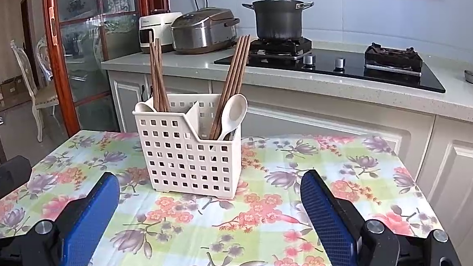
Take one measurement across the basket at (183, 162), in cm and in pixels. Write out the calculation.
Physical size ≈ 16.1 cm
Opposite edges: (186, 94), (186, 193)
Size in pixels = 193 − 94 = 99 px
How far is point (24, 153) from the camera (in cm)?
203.9
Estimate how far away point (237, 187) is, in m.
0.407
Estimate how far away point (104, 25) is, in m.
1.483
